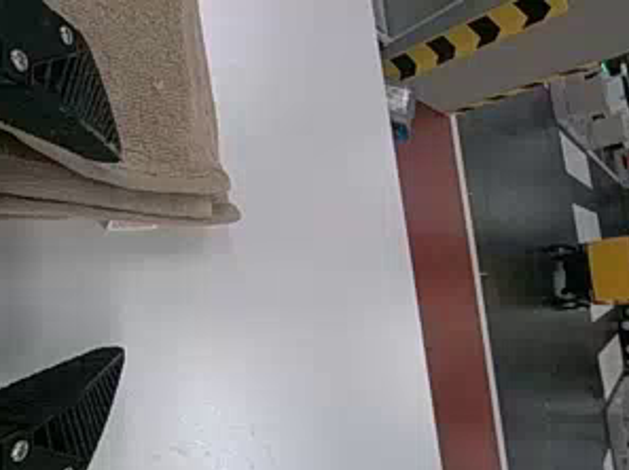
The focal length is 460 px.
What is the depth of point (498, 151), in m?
3.695
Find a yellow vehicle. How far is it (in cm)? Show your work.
Pixel: (604, 269)
Endpoints: (596, 242), (604, 303)
Size in pixels = sqrt((604 - 596)^2 + (303 - 242)^2) = 62 px
Physical size ≈ 53.2 cm
Depth = focal length * physical size / size in pixels = 460 * 53.2 / 62 = 394.7 cm
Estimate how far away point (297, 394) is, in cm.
30.3
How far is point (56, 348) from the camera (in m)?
0.195
